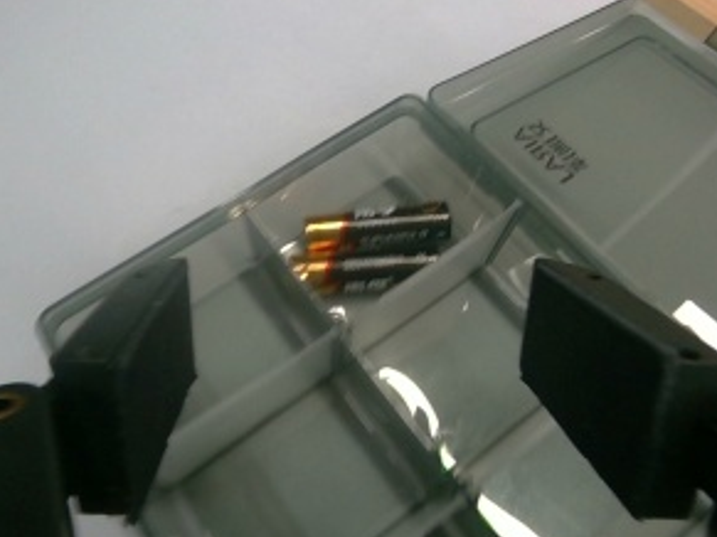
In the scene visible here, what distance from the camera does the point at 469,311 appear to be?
0.184 meters

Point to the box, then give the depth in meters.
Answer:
(550, 225), 0.156 meters

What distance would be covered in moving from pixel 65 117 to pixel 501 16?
0.194 meters

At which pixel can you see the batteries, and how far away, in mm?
(375,227), 182 mm

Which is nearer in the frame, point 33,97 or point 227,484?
point 227,484

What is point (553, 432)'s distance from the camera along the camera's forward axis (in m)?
0.168

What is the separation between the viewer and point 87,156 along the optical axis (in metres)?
0.204

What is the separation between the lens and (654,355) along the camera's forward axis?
0.073 m

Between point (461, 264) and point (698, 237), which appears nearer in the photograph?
point (461, 264)

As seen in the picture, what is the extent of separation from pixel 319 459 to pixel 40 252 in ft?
0.408

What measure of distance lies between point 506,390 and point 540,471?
0.99 inches

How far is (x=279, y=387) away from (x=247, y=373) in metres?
0.030

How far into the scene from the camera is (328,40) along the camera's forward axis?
23.5cm

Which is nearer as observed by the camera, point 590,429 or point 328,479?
point 590,429

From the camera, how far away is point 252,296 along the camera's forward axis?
0.597ft

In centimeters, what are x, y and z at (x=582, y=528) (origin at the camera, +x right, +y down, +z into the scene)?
(6.4, 7.4, 15.8)

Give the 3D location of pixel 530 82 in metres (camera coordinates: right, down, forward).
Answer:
(0.066, -0.072, 0.213)

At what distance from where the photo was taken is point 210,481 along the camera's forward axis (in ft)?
0.512

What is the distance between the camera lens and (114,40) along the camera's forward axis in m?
0.230
